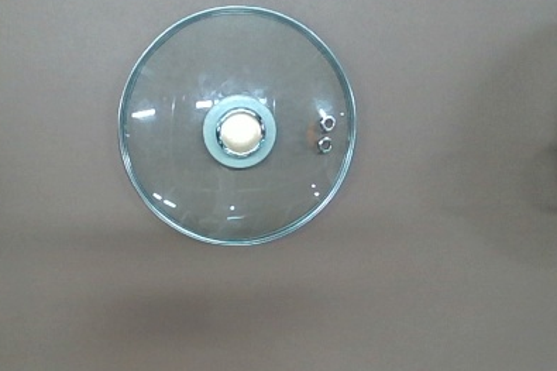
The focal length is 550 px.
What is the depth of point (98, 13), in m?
0.53
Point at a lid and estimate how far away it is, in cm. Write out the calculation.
Position in the image: (237, 106)
Opposite edges: (236, 7), (236, 244)
Size in the image = 244 - 7 = 237 px
Actual size ≈ 23.8 cm
Depth = focal length × actual size / size in the image = 550 × 23.8 / 237 = 55.2 cm
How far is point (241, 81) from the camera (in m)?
0.55
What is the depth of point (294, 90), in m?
0.55
